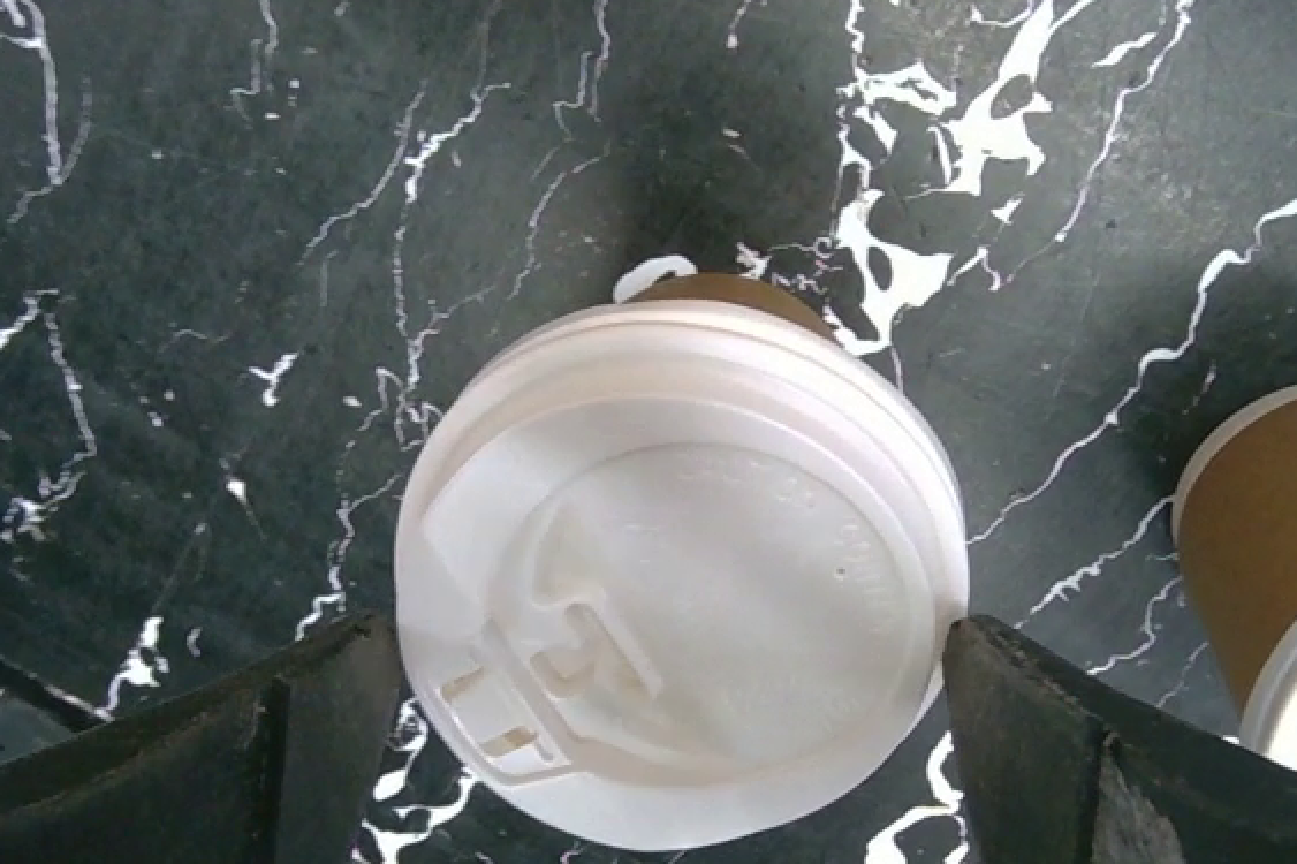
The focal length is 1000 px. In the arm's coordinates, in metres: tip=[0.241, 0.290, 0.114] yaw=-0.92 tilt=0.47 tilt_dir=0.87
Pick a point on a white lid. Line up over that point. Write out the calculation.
White lid: at (683, 528)
Where the gripper would land: (663, 632)
Offset right in the image ≈ 0.004 m
Offset up in the image ≈ 0.020 m
Image right, in the arm's axes = (cos(yaw), sin(yaw)) = (cos(-0.92), sin(-0.92)) = (0.606, -0.796)
Image up, in the arm's axes = (-sin(yaw), cos(yaw)) = (0.796, 0.606)
Move = offset right * image right + offset up * image up = 0.004 * (0.606, -0.796) + 0.020 * (0.796, 0.606) = (0.018, 0.009) m
Target = tip + move = (0.241, 0.290) + (0.018, 0.009) = (0.259, 0.299) m
Length of the move = sqrt(0.018^2 + 0.009^2) = 0.02012 m
Already lined up (within 0.02 m)? 0.02012 >= 0.02, so no
